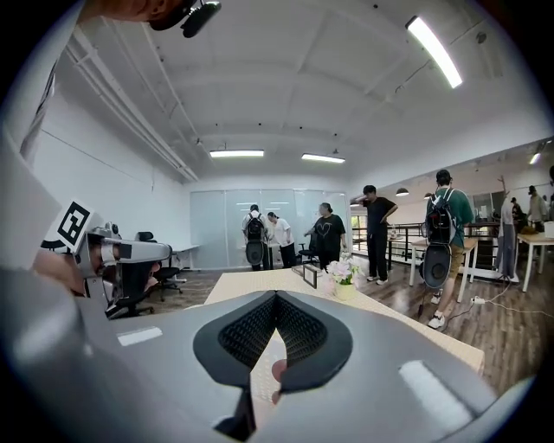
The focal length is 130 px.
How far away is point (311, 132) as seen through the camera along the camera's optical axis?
3.106 m

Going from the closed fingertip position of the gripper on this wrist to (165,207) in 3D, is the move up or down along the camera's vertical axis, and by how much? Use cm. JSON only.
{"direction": "up", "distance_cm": 45.3}

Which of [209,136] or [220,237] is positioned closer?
[209,136]

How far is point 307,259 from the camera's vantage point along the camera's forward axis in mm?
3731

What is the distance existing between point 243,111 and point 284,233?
2890 mm

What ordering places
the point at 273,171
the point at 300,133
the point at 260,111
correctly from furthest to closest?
the point at 273,171 > the point at 300,133 > the point at 260,111

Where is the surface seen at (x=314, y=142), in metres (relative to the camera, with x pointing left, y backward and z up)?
(-1.035, -3.234, 2.283)

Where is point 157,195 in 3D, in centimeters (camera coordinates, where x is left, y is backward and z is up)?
(267.3, -226.0, 64.1)

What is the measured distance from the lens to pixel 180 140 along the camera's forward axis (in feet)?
8.294

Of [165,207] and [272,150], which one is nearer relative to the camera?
[165,207]

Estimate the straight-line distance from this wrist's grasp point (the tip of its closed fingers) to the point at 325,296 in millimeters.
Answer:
666

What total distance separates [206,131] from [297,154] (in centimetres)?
289.1

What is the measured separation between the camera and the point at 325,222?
2.243m

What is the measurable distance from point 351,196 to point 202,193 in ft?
16.271

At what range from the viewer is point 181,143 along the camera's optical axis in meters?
2.624

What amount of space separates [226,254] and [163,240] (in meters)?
1.710

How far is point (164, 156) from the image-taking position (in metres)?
1.970

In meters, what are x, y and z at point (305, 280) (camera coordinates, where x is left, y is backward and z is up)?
(-0.189, -0.822, -0.380)

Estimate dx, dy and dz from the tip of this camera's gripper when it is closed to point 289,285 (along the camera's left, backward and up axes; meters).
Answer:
(-0.084, -0.692, -0.350)

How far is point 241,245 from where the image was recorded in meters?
3.678

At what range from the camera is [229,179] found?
371.2cm

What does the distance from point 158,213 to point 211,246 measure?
166.0cm

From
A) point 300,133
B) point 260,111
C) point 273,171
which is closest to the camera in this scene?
point 260,111

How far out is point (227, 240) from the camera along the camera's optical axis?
3611 mm

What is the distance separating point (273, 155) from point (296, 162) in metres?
0.816

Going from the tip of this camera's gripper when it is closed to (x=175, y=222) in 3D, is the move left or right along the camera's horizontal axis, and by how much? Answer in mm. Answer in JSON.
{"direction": "left", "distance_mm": 2644}

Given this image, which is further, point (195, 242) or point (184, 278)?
point (195, 242)
